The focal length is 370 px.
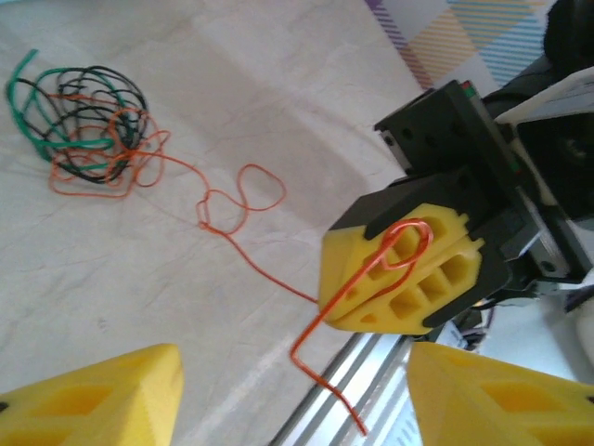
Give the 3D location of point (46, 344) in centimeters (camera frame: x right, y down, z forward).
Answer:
(-16.8, 8.2, 24.7)

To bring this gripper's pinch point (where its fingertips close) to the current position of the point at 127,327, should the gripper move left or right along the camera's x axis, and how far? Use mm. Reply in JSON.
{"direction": "left", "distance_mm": 126}

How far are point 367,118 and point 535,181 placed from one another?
0.39m

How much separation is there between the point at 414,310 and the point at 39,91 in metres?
0.32

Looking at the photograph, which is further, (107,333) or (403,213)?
(107,333)

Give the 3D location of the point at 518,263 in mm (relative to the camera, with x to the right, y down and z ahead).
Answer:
(106, 18, 169)

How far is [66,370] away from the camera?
248 mm

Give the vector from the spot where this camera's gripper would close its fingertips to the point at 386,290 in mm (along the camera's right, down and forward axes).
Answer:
(35, -10, 45)

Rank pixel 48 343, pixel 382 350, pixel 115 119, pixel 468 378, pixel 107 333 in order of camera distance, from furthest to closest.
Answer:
pixel 382 350
pixel 115 119
pixel 107 333
pixel 48 343
pixel 468 378

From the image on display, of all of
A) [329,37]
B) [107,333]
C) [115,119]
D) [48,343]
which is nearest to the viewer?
[48,343]

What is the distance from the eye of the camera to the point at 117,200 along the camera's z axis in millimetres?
299

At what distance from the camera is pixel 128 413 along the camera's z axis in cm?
6.5

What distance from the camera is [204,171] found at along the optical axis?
350mm

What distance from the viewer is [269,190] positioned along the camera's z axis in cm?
38.4

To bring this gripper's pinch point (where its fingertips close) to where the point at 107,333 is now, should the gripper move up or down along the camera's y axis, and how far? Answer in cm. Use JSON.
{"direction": "down", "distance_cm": 4.5}

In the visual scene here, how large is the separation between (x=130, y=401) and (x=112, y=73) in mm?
339

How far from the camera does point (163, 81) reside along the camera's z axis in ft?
1.16

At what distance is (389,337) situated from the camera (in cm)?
41.4

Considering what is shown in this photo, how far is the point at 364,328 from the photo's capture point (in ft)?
0.46

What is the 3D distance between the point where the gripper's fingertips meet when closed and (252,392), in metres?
0.25

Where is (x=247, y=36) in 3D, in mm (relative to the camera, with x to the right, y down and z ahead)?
(-53, -223, 432)

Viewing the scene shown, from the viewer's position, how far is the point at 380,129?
0.610 ft

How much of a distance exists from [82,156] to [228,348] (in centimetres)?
19.8

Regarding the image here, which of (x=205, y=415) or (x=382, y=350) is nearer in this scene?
(x=205, y=415)

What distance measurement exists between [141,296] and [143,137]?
14.0 cm

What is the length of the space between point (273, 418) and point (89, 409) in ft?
0.91
